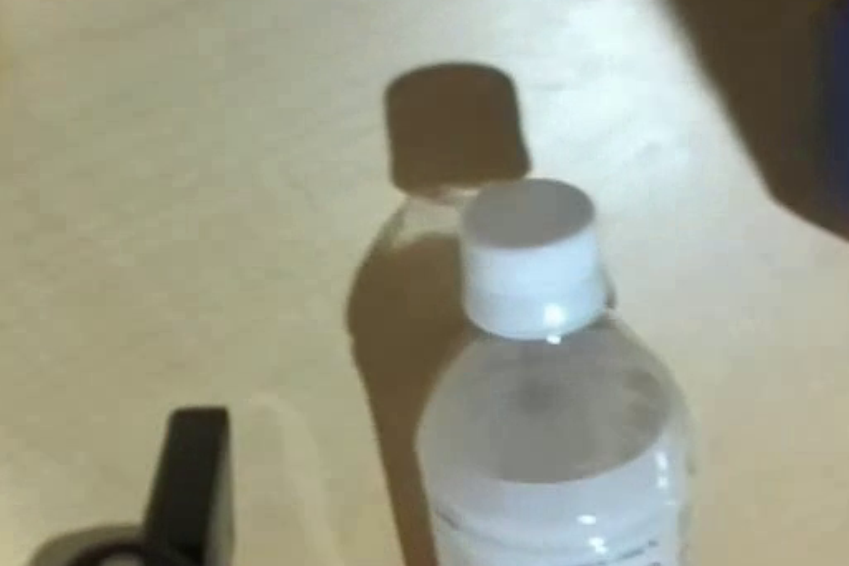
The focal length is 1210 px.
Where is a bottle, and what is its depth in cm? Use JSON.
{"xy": [555, 426], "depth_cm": 26.2}
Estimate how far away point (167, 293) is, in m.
0.312
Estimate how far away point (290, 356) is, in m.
0.327
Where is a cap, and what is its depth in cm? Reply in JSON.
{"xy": [533, 255], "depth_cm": 25.4}
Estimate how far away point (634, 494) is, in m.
0.262
